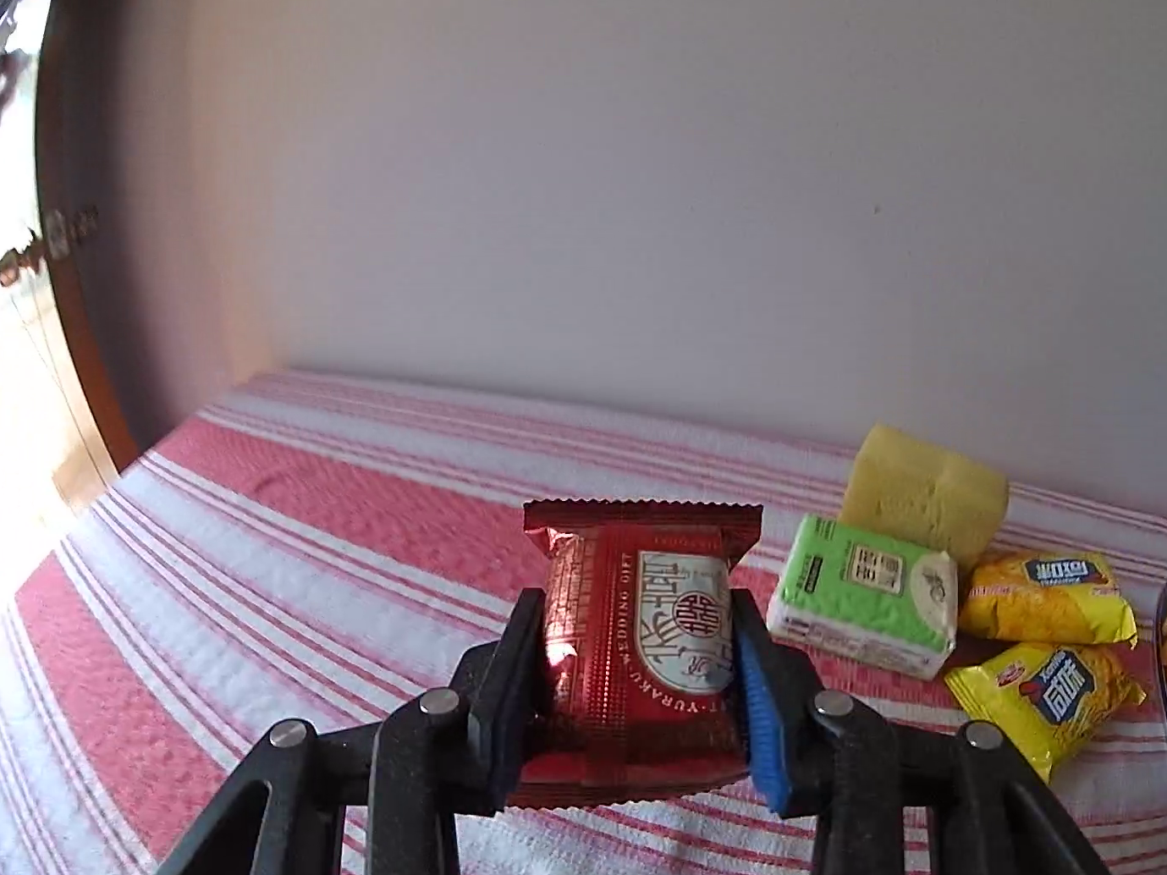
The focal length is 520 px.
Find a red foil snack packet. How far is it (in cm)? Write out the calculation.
Pixel: (637, 644)
Edges: (544, 651), (734, 660)
Apparent size = √((734 − 544)² + (660 − 651)²) = 190 px
True size ≈ 3.6 cm
Depth = focal length × true size / apparent size = 520 × 3.6 / 190 = 9.9 cm
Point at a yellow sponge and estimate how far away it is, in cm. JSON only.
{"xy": [915, 491], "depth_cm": 18.8}
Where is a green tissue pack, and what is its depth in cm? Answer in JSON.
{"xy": [859, 594], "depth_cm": 16.8}
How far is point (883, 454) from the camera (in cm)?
19.6
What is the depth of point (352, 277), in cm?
32.9
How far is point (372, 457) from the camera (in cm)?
28.1
